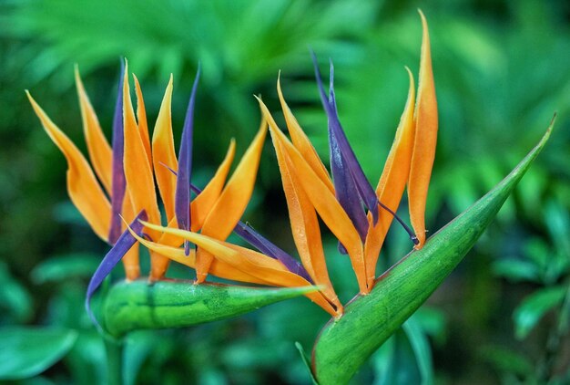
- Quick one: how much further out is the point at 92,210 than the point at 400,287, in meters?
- 0.112m.
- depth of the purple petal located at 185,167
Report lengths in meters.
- 0.630m.
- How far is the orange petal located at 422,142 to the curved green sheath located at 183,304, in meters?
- 0.187m.
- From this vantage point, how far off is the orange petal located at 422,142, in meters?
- 0.637m.
